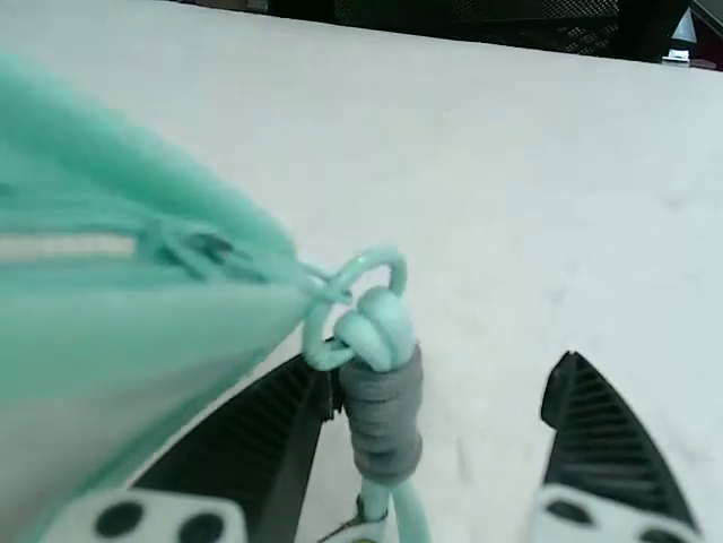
**Question:** What's the distance from my viewpoint to the surface at 284,449? No need to be exact.
**Answer:** 4 in

**Question:** I want to know how far the surface at 164,479 is from the camera. No need to be exact.
**Answer:** 3 in

**Question:** Quick one: depth of the surface at 277,394? No need to be exact.
**Answer:** 4 in

**Question:** Work out how far the surface at 211,485 is from the camera's viewpoint. No need to be exact.
**Answer:** 3 in

**Question:** What's the 3D distance the surface at 264,477 to the surface at 277,394? No need to be exact.
**Answer:** 1 in

